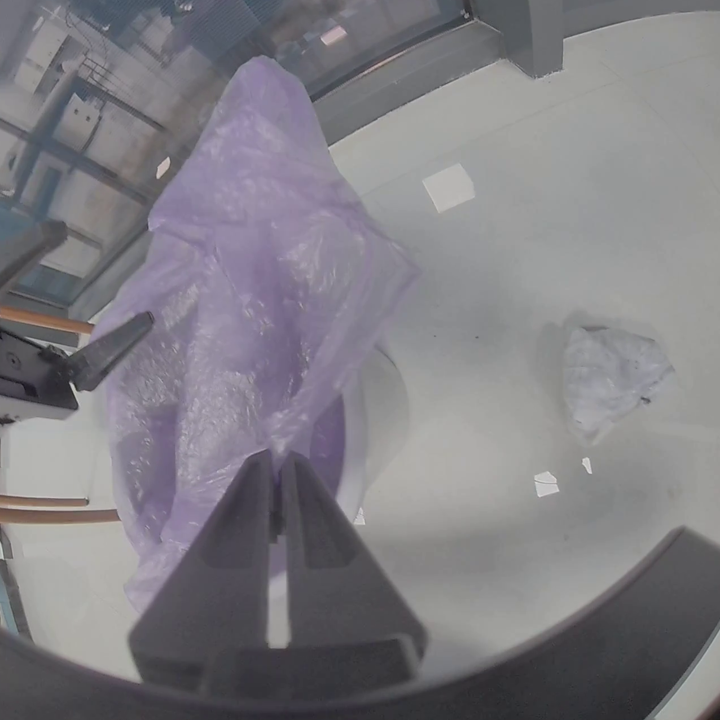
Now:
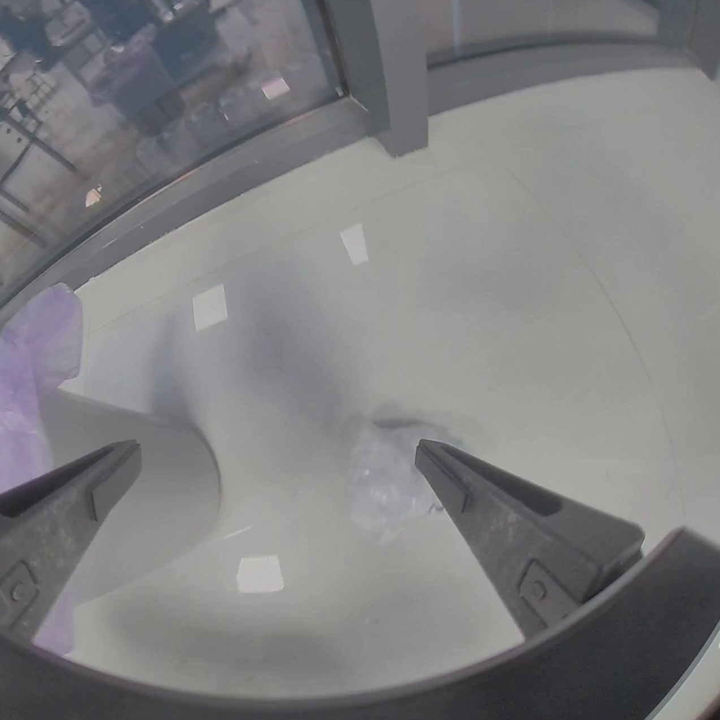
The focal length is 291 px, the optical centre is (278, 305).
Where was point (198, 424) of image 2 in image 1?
[378, 347]
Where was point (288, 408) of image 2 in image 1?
[481, 320]
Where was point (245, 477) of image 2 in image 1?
[439, 397]
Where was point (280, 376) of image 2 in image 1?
[468, 289]
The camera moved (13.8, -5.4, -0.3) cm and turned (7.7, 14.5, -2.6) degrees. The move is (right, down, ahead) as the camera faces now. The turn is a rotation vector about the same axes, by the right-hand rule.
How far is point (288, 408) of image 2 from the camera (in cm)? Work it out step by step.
Same point in image 1: (481, 320)
Lens distortion: too large to triangulate
Depth by eye ≈ 33.5 cm
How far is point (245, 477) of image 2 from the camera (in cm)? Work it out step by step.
Same point in image 1: (439, 397)
Lens distortion: too large to triangulate
Depth by eye ≈ 31.8 cm
